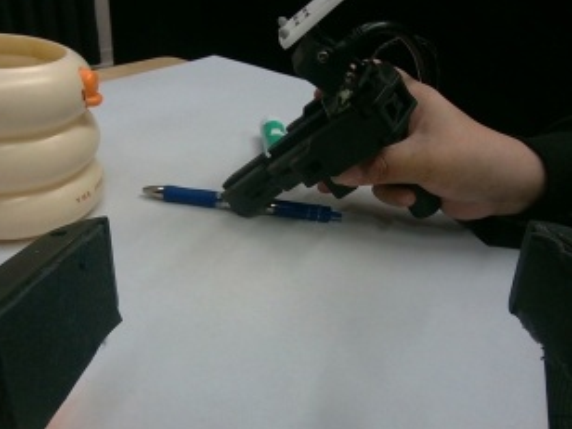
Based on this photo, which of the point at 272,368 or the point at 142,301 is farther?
the point at 142,301

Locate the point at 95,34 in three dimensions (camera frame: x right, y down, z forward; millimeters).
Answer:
(-1137, -1076, 2372)

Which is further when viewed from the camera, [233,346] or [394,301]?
[394,301]

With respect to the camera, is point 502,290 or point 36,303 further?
point 502,290

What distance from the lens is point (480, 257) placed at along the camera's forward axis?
29.8cm

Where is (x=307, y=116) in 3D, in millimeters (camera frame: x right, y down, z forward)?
(15, -71, 293)

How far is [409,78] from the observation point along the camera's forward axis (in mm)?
265

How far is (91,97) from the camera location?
9.03 inches

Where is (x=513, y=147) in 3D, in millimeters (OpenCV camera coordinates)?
(148, -43, 266)

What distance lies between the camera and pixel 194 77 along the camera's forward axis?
56.5 cm

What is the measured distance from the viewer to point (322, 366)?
19.6 cm

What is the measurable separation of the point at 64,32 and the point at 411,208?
251.1cm

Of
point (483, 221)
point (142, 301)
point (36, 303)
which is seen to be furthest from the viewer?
point (483, 221)

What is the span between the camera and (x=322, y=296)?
0.238 meters

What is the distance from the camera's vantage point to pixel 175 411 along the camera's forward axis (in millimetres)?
166

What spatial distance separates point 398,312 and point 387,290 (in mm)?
18

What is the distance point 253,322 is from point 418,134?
0.155m

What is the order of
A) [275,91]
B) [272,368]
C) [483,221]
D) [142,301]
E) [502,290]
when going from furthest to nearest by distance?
[275,91]
[483,221]
[502,290]
[142,301]
[272,368]

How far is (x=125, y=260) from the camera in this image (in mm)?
237

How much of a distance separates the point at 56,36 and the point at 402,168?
98.41 inches

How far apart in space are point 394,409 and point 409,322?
0.059 meters

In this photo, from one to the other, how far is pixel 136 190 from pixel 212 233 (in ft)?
0.251

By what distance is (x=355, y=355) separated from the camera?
0.674 ft
